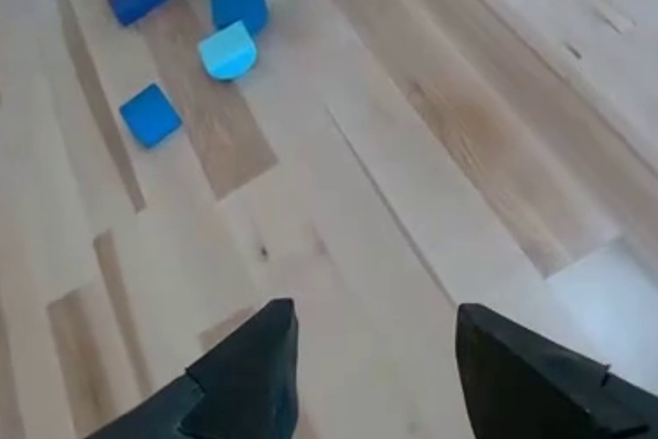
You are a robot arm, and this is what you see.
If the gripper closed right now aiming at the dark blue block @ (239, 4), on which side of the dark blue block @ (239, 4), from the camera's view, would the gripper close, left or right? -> Right
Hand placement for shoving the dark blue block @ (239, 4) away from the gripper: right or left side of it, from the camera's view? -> Right
